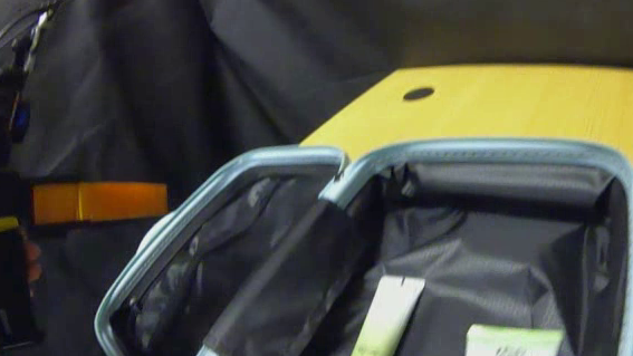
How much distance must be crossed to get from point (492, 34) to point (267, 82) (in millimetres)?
480

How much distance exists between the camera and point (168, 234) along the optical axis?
0.359 metres

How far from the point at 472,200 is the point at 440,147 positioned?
5.7cm

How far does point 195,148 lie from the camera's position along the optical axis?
33.94 inches

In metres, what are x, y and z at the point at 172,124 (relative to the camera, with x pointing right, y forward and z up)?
(-0.359, 0.806, 0.152)

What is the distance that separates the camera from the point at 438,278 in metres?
0.246

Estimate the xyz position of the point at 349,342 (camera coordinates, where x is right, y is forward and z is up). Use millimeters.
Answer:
(18, 238, -137)

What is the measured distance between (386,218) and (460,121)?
0.221m

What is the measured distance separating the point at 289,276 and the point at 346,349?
0.077 metres

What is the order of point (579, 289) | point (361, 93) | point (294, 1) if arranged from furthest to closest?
point (361, 93)
point (294, 1)
point (579, 289)

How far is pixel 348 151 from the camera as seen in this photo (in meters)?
0.536

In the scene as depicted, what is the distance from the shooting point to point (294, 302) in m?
0.226

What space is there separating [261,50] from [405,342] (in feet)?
2.292

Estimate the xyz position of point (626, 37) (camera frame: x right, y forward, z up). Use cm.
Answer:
(41.5, 33.4, 26.7)

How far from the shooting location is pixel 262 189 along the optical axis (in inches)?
16.71

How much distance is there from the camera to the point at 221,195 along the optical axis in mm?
417

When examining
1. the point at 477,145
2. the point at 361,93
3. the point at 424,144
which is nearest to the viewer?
the point at 477,145

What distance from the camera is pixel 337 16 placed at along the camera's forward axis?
24.20 inches

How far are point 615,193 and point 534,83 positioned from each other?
0.330 meters

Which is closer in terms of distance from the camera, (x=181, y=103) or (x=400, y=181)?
(x=400, y=181)

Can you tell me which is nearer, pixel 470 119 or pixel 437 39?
pixel 470 119

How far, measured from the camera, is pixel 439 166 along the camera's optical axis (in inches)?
11.19

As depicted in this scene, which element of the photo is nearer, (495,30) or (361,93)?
(495,30)
